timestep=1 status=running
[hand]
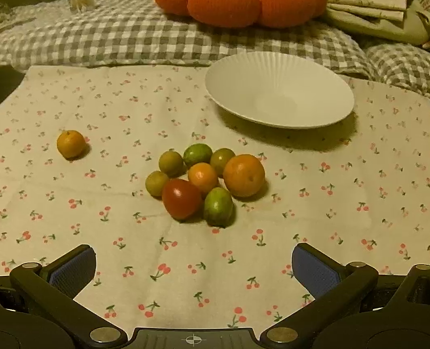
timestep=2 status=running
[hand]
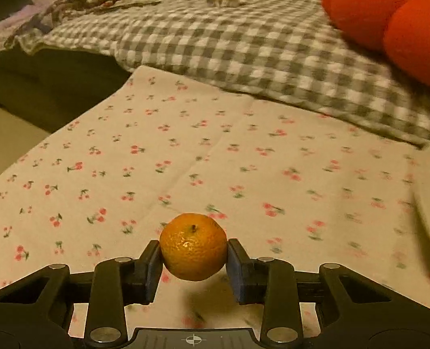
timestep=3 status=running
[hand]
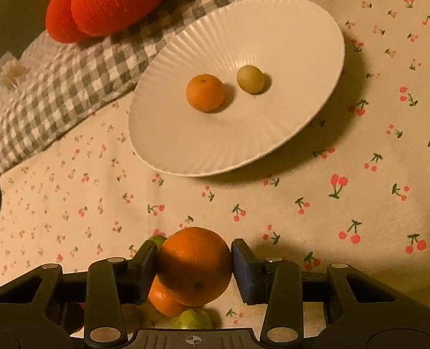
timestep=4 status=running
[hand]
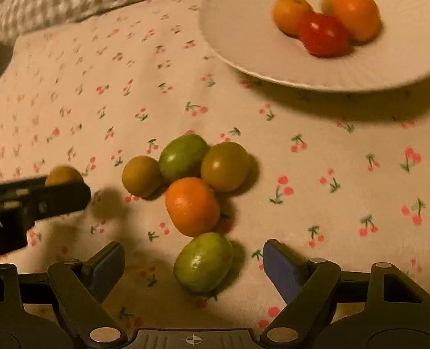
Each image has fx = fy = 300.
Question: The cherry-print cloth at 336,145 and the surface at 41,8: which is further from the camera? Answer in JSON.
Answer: {"answer": "surface at 41,8"}

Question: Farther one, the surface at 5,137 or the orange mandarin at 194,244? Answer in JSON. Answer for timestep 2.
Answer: {"answer": "surface at 5,137"}

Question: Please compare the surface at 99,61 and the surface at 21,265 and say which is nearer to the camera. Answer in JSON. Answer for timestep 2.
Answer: {"answer": "surface at 21,265"}

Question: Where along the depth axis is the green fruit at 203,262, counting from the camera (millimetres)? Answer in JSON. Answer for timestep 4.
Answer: {"answer_mm": 147}

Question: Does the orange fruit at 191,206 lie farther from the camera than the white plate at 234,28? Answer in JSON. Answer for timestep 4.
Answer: {"answer": false}

